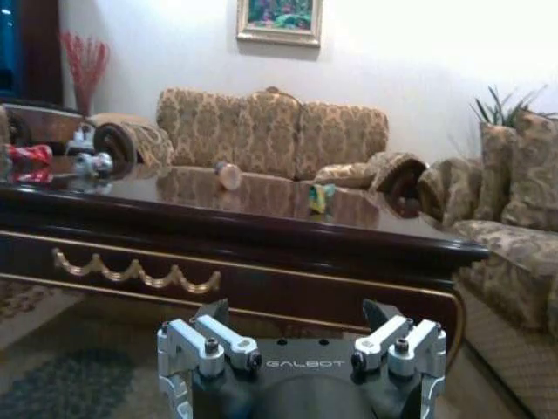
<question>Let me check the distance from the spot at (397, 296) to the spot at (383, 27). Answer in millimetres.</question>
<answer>2367</answer>
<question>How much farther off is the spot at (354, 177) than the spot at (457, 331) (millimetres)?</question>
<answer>1212</answer>
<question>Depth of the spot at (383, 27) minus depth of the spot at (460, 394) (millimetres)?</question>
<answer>1504</answer>
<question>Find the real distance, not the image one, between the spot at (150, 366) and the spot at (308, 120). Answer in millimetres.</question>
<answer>1805</answer>
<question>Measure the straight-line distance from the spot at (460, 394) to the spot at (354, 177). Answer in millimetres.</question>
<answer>1111</answer>
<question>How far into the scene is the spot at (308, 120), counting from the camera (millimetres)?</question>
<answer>2340</answer>
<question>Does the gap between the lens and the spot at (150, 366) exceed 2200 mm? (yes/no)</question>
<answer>No</answer>
